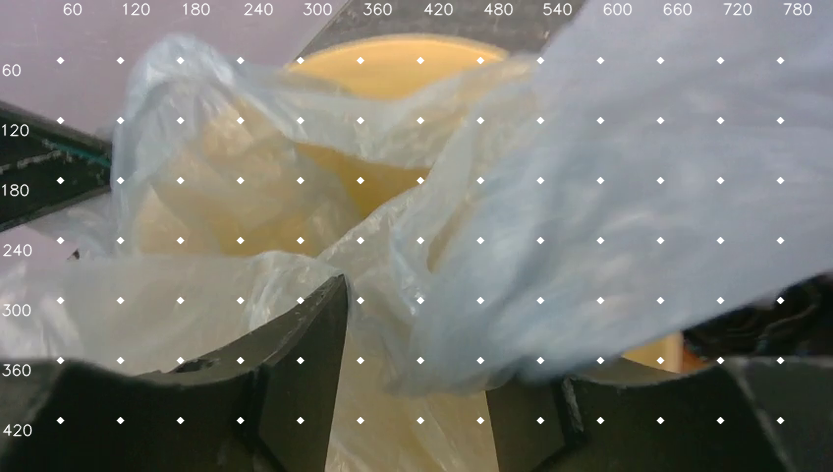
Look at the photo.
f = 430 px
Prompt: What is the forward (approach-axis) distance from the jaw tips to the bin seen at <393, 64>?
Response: Close to 103 mm.

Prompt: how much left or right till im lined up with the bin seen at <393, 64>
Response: 8 mm left to line up with the bin seen at <393, 64>.

